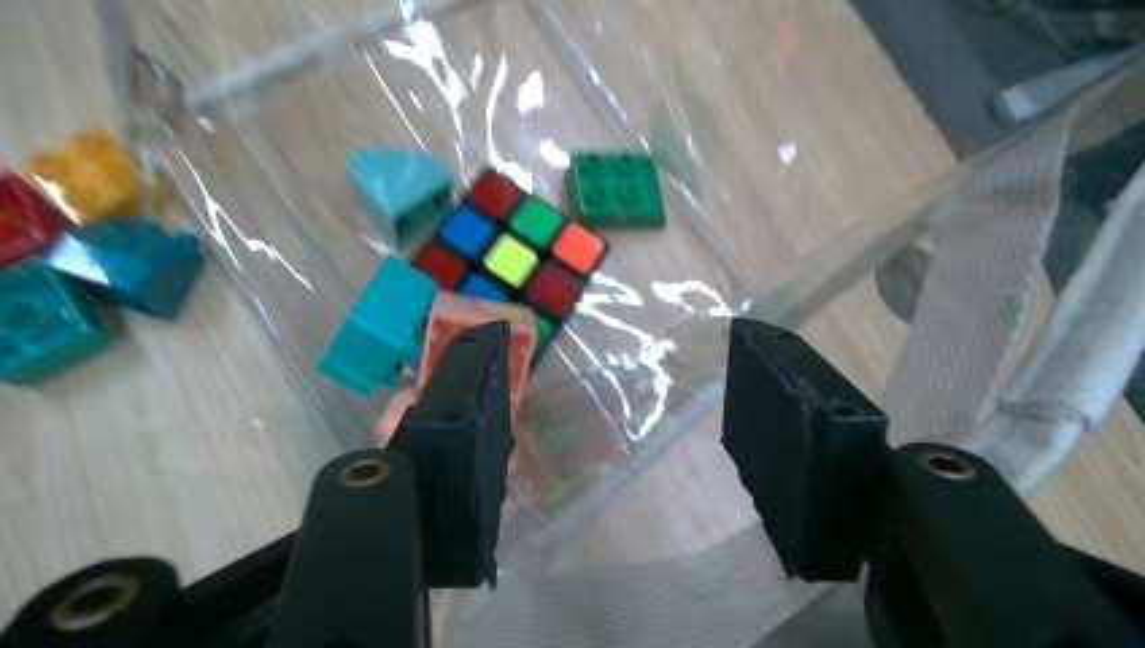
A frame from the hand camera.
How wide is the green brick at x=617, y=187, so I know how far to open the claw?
44 millimeters
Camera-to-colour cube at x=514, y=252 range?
208 millimeters
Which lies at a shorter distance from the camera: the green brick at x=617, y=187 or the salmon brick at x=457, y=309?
the salmon brick
